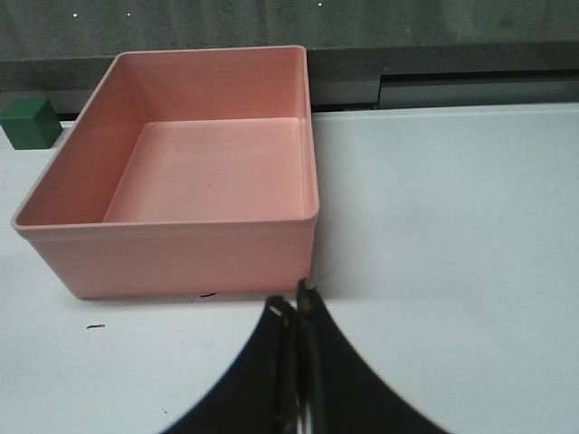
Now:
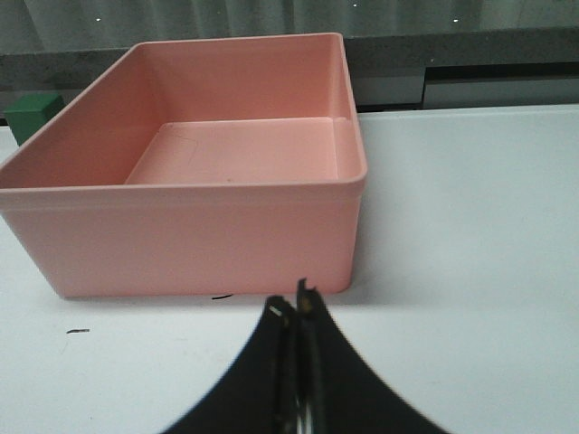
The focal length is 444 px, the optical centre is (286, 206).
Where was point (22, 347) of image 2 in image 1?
[51, 341]
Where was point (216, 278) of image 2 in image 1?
[203, 282]
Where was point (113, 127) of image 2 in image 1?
[105, 141]
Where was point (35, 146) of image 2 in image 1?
[47, 179]
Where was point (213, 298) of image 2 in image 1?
[201, 296]
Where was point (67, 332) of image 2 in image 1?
[87, 327]
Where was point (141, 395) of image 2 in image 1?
[151, 376]
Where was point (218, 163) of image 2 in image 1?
[198, 166]
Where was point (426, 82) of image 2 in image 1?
[382, 85]
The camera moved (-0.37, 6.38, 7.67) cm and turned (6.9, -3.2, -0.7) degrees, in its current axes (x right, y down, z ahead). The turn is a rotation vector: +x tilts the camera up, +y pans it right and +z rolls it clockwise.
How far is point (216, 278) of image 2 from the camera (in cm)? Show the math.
Same point in image 1: (203, 282)
Lens distortion: small
Corrected for the turn = (203, 282) rotated by (-6.9, 3.2, 0.7) degrees = (225, 337)
Parallax in y = 337 - 278 = 59 px
Pixels from centre = 337 - 206 = 131 px
Depth = (focal length · move down - pixels from centre · move ahead) / parallax = (444 · 6.38 - 131 · 7.67) / 59 = (2832.72 - 1004.77) / 59 = 1827.95 / 59 = 31.0 cm
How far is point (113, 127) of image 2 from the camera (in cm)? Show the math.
Same point in image 1: (105, 141)
Lens distortion: small
Corrected for the turn = (105, 141) rotated by (-6.9, 3.2, 0.7) degrees = (135, 194)
Parallax in y = 194 - 127 = 67 px
Pixels from centre = 194 - 206 = -12 px
Depth = (focal length · move down - pixels from centre · move ahead) / parallax = (444 · 6.38 - (-12) · 7.67) / 67 = (2832.72 - (-92.04)) / 67 = 2924.76 / 67 = 43.7 cm
